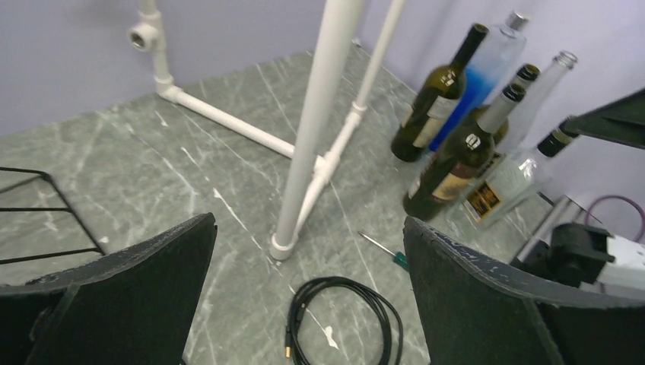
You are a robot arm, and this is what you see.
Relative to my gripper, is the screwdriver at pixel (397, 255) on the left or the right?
Right.
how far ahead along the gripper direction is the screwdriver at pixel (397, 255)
About 18.0 cm.
